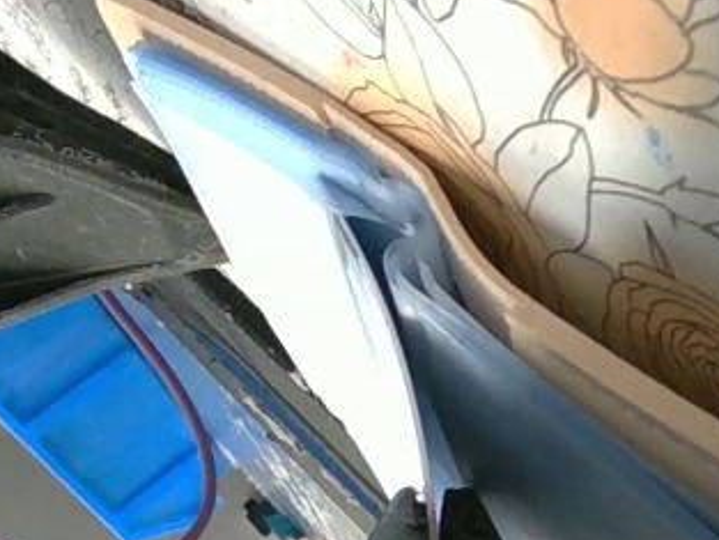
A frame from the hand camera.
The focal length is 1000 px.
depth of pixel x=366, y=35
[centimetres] 10.9
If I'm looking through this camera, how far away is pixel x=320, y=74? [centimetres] 12.7
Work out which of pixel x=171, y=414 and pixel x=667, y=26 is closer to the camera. pixel x=667, y=26
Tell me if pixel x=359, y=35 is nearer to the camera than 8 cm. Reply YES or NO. NO.
